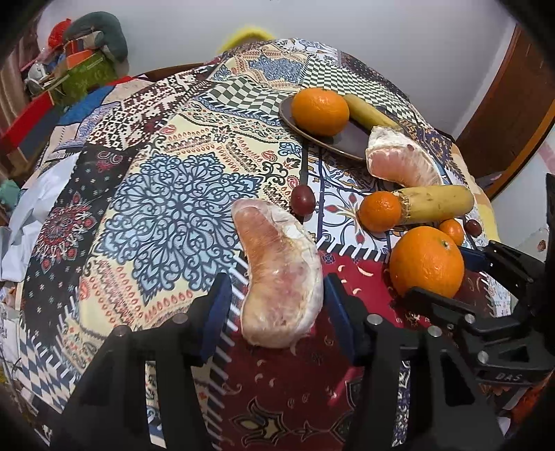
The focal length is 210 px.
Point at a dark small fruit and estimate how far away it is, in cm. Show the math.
Position in the image: (303, 201)
Endpoints: (290, 200), (315, 200)
Size in pixels = 315 - 290 = 25 px
Physical size ~ 1.9 cm
Depth = focal length * physical size / size in pixels = 210 * 1.9 / 25 = 16.0 cm
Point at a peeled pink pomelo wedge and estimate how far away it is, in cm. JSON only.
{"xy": [395, 159], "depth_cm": 17.2}
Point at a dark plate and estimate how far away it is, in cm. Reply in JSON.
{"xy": [349, 143], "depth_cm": 23.4}
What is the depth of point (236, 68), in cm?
32.9
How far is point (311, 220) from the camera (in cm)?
16.3
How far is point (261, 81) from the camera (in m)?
0.313
